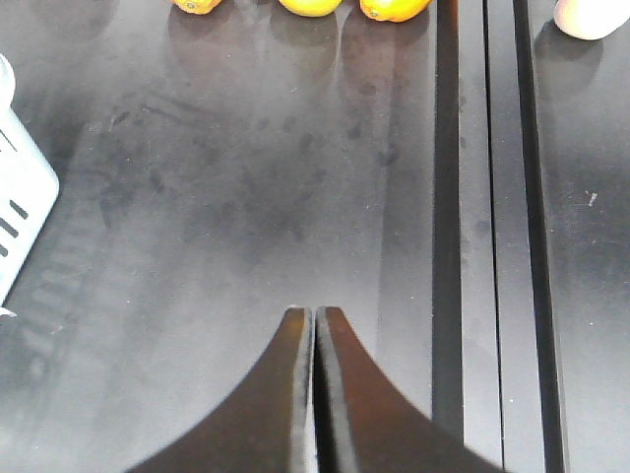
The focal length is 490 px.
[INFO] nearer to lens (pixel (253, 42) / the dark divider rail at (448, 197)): the dark divider rail at (448, 197)
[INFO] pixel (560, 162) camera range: 0.46 m
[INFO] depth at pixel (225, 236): 0.42 m
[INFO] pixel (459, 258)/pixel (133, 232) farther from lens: pixel (133, 232)
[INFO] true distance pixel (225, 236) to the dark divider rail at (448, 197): 0.19 m
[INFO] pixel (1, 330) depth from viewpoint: 0.38 m
